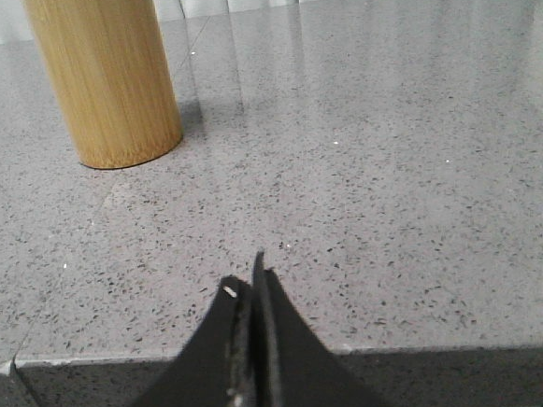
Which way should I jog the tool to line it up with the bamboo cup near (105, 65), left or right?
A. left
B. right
A
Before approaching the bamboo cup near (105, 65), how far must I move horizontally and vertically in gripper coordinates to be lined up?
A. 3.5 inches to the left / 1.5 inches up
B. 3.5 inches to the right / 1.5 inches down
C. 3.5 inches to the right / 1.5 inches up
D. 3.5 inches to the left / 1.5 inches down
A
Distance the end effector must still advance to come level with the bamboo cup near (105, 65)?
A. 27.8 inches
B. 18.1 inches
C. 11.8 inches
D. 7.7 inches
D
